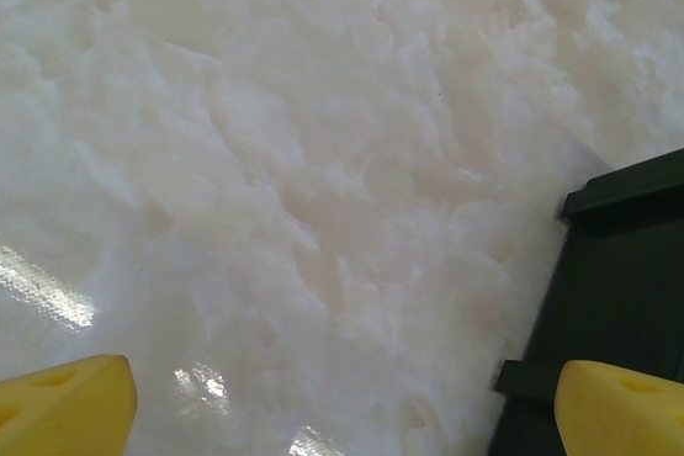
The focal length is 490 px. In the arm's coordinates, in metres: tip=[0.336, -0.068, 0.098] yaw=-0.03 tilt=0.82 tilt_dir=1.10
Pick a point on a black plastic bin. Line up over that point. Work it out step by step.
Black plastic bin: at (634, 297)
Where the gripper would land: (245, 363)
Gap right in the picture: about 0.128 m
Gap up in the picture: about 0.023 m
Picture right, in the arm's axes = (cos(yaw), sin(yaw)) = (cos(-0.03), sin(-0.03)) = (1.000, -0.030)
Picture up, in the arm's axes = (-sin(yaw), cos(yaw)) = (0.030, 1.000)
Move = gap right * picture right + gap up * picture up = 0.128 * (1.000, -0.030) + 0.023 * (0.030, 1.000) = (0.129, 0.019) m
Target = tip + move = (0.336, -0.068) + (0.129, 0.019) = (0.465, -0.049) m
Length of the move = sqrt(0.129^2 + 0.019^2) = 0.130 m
Lined up before moving (within 0.02 m)? 0.130 >= 0.02, so no
